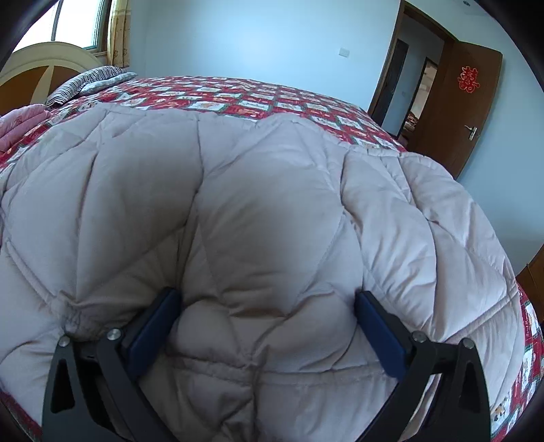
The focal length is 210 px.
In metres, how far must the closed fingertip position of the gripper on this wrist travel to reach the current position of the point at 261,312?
0.036

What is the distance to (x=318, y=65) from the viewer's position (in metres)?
1.494

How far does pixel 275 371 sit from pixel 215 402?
32 millimetres

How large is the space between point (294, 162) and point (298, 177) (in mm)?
15

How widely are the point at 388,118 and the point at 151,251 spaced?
4378 mm

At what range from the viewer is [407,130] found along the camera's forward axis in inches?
123.14

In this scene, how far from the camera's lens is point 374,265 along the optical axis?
0.387 feet

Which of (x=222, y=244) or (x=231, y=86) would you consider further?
(x=231, y=86)

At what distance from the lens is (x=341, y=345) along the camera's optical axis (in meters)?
0.086

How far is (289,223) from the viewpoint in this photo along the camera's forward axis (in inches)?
4.30

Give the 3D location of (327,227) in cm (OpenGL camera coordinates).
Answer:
(3.5, 0.3, -11.3)

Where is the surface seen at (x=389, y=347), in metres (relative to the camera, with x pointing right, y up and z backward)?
(0.050, -0.046, -0.064)

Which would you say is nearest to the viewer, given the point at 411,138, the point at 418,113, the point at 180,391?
the point at 180,391

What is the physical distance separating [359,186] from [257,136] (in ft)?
0.291

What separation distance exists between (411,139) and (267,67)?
1991mm

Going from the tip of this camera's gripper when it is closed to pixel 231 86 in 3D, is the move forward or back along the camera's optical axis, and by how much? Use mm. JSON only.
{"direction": "forward", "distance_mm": 558}

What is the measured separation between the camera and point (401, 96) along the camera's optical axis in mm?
2672

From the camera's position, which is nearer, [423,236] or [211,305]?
[211,305]

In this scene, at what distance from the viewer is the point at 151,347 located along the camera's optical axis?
6.8 centimetres

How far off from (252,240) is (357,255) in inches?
2.51

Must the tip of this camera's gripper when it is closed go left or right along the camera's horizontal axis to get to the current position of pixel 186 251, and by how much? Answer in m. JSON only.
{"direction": "left", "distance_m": 0.048}

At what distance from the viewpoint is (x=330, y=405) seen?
0.215 feet

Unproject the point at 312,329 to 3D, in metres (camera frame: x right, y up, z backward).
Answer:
(0.021, -0.044, -0.087)

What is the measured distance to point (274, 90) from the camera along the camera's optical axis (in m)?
0.770

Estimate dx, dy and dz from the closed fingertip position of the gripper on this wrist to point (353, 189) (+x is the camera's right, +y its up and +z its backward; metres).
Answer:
(0.067, 0.069, -0.019)

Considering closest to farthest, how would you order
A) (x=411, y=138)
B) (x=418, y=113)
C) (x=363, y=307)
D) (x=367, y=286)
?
1. (x=363, y=307)
2. (x=367, y=286)
3. (x=411, y=138)
4. (x=418, y=113)

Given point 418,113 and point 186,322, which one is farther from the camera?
point 418,113
